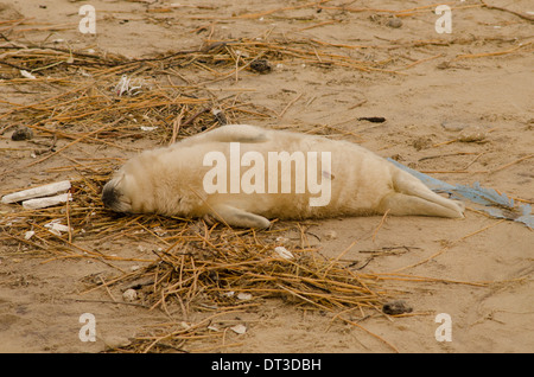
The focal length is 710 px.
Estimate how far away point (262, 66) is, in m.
7.598
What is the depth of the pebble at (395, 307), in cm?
398.6
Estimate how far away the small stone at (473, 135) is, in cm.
632.4
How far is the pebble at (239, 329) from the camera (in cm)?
381.4
